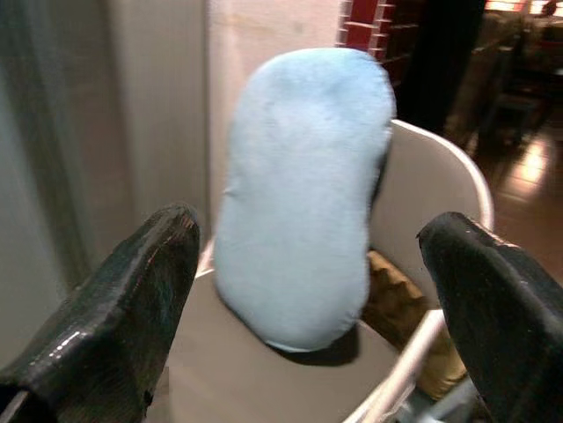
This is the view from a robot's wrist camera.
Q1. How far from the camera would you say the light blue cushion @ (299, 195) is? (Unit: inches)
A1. 18.8 inches.

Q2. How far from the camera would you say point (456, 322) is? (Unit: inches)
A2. 3.4 inches.

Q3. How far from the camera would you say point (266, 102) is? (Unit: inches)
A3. 20.9 inches.

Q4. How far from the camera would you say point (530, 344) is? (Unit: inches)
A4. 2.4 inches.

